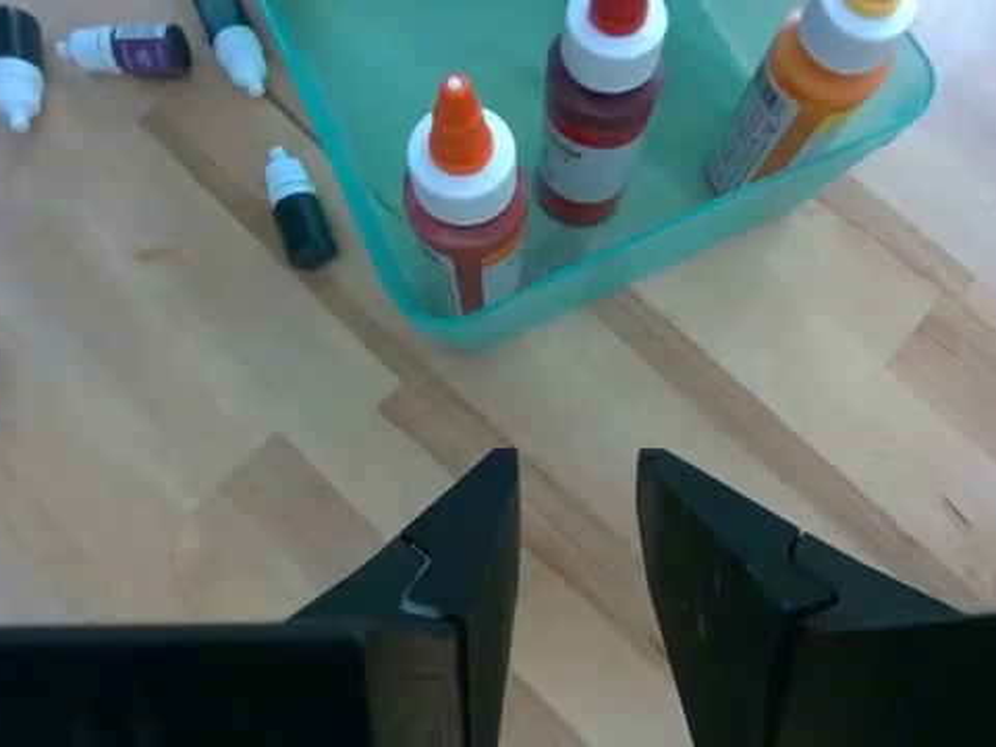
<question>To stop the orange-capped bottle seen at column 824, row 69 from being pushed sideways into the orange cap seen at column 459, row 133, which side of the orange-capped bottle seen at column 824, row 69 should a stopper go on, right or left, as the camera sees it?
(a) right
(b) left</question>
<answer>b</answer>
<question>If a sheet slid horizontally across the camera's lens and covered the orange-capped bottle seen at column 824, row 69 before the red-capped bottle seen at column 602, row 71, which side did it come in from, left or right?
(a) right
(b) left</question>
<answer>a</answer>
